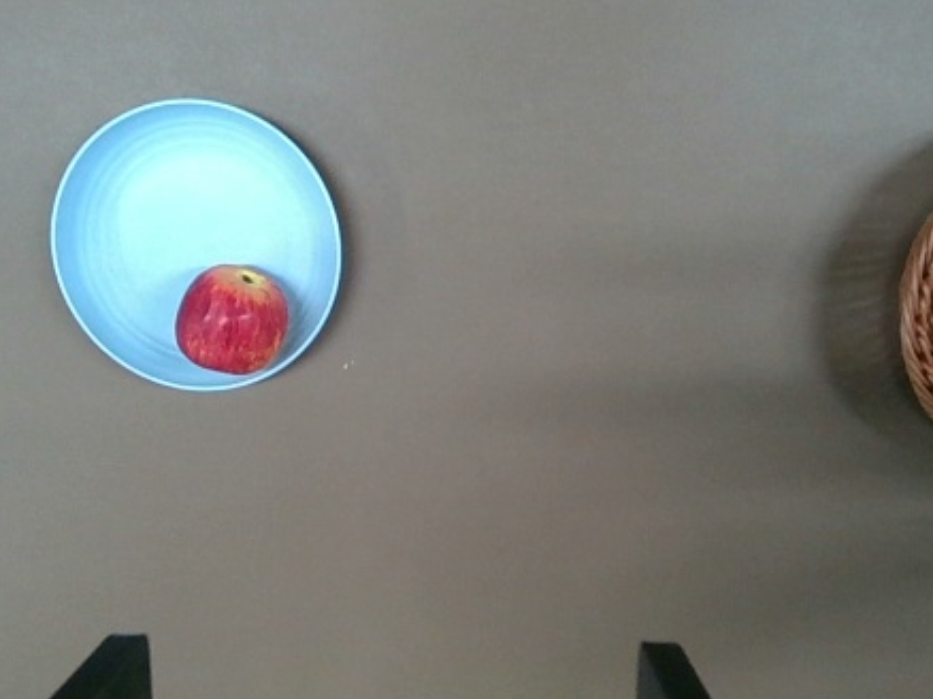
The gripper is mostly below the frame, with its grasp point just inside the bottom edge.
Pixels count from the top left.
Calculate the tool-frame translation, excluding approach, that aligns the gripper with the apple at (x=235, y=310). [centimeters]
Left 12.8 centimeters, up 7.3 centimeters.

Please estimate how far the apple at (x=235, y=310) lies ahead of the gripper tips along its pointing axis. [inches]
14.9 inches.

